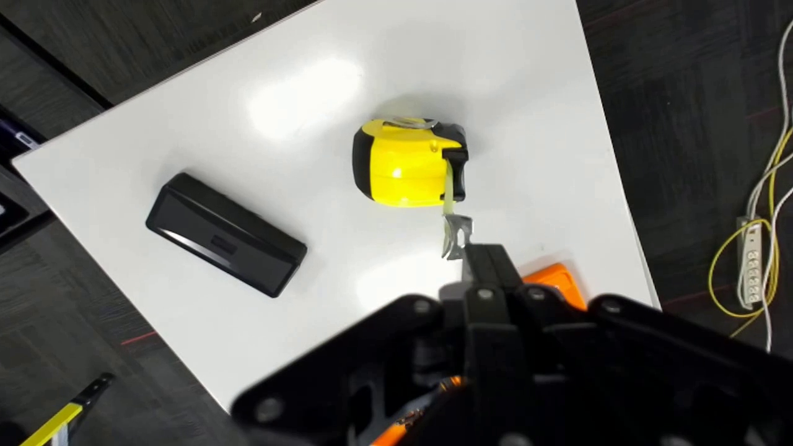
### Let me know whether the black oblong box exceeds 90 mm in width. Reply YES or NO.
NO

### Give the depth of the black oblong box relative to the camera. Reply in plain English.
The black oblong box is at a depth of 360 mm.

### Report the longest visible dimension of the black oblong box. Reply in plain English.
The true length of the black oblong box, not its pixel size, is 120 mm.

